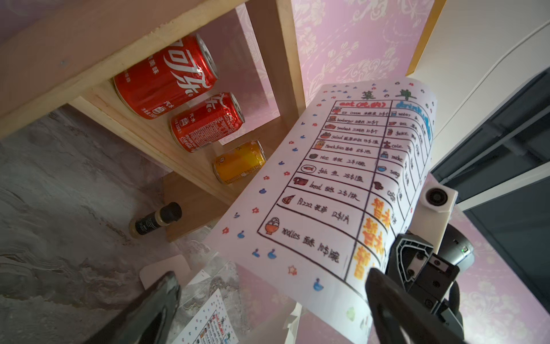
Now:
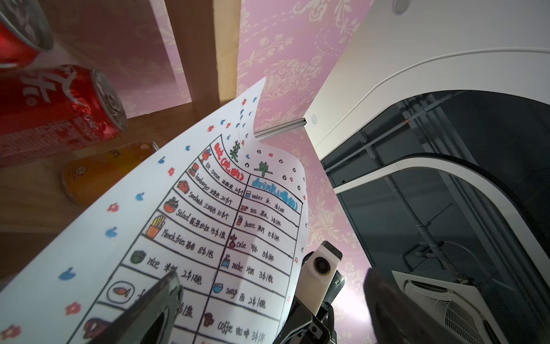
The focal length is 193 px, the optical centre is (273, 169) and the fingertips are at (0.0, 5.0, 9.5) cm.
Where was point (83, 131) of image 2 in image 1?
[227, 122]
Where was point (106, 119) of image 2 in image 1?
[236, 114]
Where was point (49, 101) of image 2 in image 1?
[215, 108]
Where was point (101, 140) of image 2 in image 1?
[234, 128]
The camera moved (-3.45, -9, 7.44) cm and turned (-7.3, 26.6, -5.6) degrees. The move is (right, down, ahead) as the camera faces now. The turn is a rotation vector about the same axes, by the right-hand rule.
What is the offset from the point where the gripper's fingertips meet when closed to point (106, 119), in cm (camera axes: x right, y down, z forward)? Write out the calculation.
In image 1: (236, 114)
Lens distortion: small, but non-square pixels can throw off triangulation
Depth: about 16.9 cm
Right of the camera: about -14.6 cm
Down from the camera: about -4.1 cm
From the fingertips = (right, down, depth) - fingertips = (-14.6, -4.1, 16.9) - (0.0, 5.0, 9.5) = (-14.6, -9.1, 7.4) cm
Is that point where the fingertips would close? no
